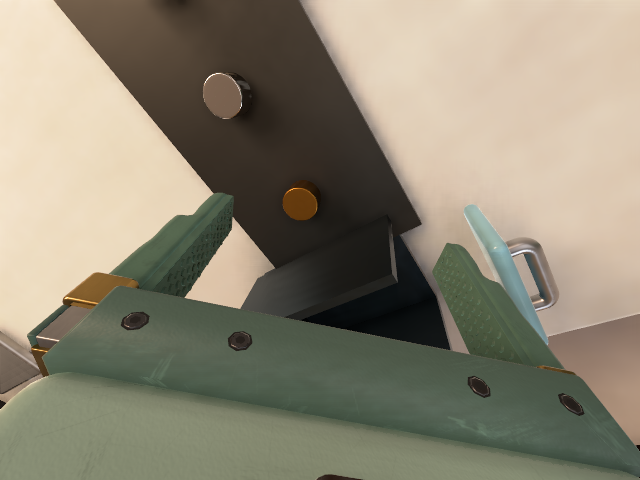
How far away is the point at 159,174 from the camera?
26.2cm

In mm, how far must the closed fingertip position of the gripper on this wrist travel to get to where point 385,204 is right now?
95

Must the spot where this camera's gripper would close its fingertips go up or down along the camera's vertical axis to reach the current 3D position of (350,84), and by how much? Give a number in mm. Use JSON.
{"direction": "up", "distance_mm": 106}

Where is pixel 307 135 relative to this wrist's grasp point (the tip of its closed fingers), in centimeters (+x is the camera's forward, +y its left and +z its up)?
(6.3, 1.9, 7.6)

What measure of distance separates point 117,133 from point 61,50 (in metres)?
0.065

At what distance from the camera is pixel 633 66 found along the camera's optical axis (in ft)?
0.567

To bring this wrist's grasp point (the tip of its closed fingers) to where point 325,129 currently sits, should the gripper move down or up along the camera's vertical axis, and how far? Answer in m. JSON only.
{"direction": "up", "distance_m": 0.079}

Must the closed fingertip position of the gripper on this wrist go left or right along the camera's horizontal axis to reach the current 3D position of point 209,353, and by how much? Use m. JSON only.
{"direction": "left", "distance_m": 0.030}

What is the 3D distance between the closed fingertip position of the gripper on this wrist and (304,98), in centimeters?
11.2

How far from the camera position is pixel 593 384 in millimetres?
585

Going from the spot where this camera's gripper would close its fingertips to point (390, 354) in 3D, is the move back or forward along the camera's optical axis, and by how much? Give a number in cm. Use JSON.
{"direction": "back", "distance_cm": 9.0}

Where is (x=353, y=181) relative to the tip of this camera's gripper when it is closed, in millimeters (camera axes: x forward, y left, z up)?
(75, -17, 44)

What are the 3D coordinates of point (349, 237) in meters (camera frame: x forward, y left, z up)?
(0.243, -0.025, 0.002)

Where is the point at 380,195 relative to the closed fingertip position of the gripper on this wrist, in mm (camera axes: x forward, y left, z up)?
(77, -39, 33)

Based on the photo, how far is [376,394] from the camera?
0.178 ft

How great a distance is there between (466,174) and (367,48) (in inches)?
4.49

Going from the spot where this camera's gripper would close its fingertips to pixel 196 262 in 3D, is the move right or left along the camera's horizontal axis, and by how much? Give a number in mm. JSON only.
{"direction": "left", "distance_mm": 57}

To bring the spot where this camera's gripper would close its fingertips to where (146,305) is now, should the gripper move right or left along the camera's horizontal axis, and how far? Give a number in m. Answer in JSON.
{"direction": "left", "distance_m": 0.046}

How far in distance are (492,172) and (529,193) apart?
3.4 cm

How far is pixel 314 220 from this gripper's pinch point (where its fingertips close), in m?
0.100
